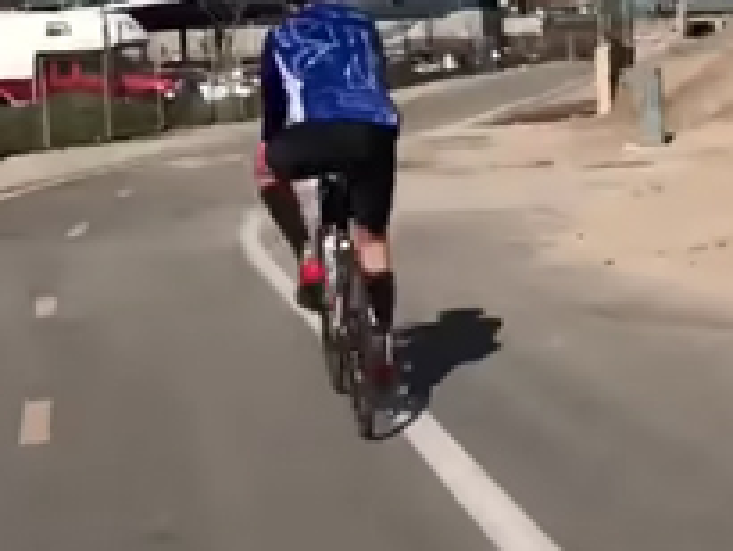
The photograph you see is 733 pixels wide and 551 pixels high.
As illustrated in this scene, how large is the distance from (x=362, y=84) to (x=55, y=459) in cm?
218

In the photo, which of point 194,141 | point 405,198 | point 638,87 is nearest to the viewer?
point 405,198

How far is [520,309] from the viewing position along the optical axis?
15.8 meters

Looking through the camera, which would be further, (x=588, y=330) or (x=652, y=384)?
(x=588, y=330)

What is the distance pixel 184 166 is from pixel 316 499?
28.2m

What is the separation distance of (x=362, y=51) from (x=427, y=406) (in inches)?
67.5

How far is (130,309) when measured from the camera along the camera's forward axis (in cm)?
1705

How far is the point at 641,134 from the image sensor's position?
113ft

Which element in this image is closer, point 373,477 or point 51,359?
point 373,477

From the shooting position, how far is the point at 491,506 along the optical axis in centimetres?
923

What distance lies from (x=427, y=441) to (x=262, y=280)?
25.8 feet

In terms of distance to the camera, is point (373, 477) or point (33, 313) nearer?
point (373, 477)

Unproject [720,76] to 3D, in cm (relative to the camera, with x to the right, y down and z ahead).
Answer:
(563, -315, 3947)

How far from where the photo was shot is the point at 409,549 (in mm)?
8556

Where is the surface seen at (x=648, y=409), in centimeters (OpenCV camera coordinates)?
(130, 62, 1146)

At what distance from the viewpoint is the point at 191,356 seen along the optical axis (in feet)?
46.6

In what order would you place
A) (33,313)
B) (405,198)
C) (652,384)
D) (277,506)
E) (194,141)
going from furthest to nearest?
(194,141)
(405,198)
(33,313)
(652,384)
(277,506)

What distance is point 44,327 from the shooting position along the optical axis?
640 inches

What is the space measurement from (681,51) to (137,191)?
19.8 meters

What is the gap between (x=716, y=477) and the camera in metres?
9.66

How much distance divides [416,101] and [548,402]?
48.6 m

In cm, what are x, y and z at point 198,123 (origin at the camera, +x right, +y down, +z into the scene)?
(-376, -340, 5605)

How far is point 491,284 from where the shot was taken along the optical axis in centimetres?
1746
